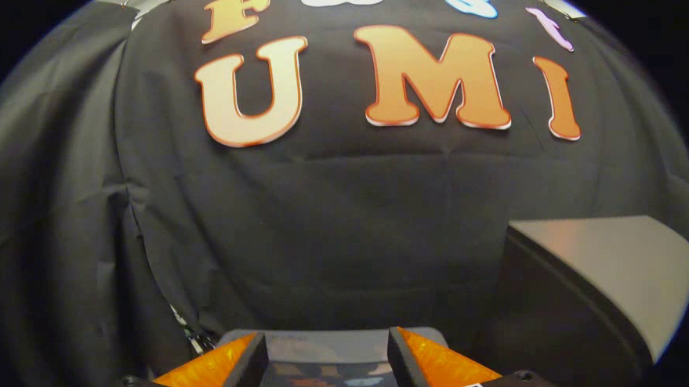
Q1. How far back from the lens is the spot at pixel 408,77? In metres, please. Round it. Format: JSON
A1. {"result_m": 0.54}

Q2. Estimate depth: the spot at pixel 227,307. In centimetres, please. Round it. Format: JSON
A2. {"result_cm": 73}

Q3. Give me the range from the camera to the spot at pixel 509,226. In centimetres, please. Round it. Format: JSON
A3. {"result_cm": 27}

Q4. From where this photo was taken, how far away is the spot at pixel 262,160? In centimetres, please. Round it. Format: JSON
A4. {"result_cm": 62}

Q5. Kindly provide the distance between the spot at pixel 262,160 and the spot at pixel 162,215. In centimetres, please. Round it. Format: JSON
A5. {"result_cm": 37}

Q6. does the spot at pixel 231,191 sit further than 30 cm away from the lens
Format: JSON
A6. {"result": true}

